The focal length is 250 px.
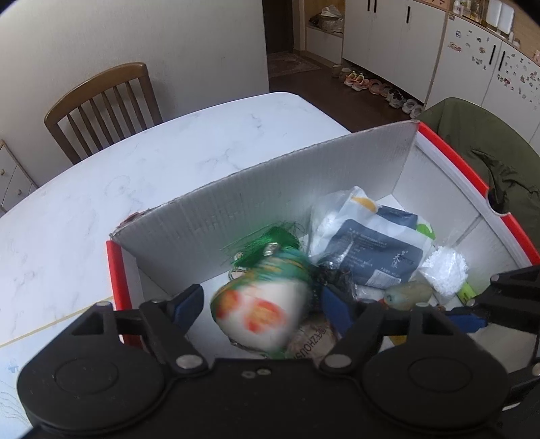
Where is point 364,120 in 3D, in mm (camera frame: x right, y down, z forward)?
(731, -814, 1634)

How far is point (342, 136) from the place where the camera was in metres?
0.176

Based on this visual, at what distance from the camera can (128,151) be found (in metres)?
0.368

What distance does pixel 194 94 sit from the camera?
1000 mm

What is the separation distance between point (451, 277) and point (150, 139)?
465 millimetres

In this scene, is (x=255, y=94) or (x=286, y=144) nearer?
(x=286, y=144)

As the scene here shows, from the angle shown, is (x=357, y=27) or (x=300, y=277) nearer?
(x=300, y=277)

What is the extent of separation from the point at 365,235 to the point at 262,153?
0.659 feet

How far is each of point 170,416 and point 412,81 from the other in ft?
7.072

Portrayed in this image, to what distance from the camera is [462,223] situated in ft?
0.611

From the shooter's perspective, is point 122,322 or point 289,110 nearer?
point 122,322

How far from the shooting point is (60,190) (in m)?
0.338

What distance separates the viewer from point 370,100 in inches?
70.57

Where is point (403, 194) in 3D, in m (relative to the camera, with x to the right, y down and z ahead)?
(0.160, -0.042, 0.259)

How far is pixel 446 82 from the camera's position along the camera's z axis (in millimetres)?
1162

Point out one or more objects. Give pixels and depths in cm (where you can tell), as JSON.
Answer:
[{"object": "green tassel", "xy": [263, 245]}, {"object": "green jacket", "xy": [486, 152]}, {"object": "wooden chair", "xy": [97, 85], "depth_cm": 65.7}, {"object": "marble table", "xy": [134, 168], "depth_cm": 34.2}, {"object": "blue-grey pouch", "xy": [375, 250], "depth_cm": 19.4}]

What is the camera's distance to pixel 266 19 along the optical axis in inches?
78.81

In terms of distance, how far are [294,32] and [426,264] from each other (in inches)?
122.00
